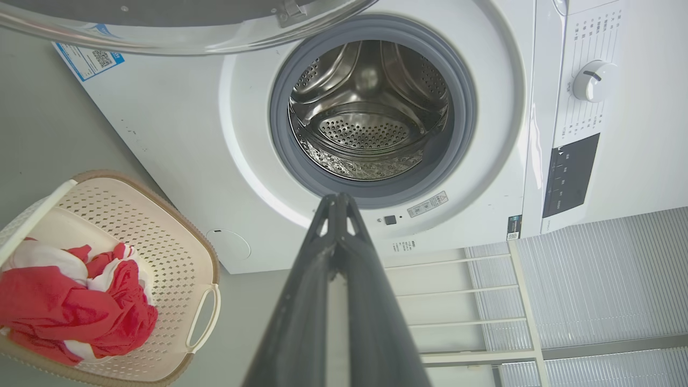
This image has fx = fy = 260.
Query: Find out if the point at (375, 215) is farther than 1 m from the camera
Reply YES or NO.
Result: NO
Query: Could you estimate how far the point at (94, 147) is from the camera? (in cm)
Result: 46.9 cm
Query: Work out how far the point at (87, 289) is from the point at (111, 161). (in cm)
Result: 25.2 cm
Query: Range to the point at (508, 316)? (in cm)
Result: 159.3 cm
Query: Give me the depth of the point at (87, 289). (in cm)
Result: 35.2 cm
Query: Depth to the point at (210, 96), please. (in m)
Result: 0.428 m
